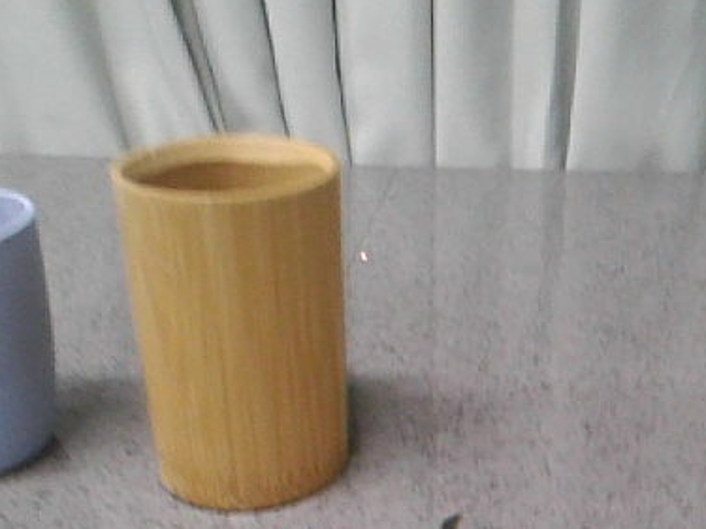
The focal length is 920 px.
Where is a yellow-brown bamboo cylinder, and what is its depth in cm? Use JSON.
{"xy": [232, 217], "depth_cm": 30.6}
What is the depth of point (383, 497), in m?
0.371
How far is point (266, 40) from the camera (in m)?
0.748
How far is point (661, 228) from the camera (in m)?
0.636
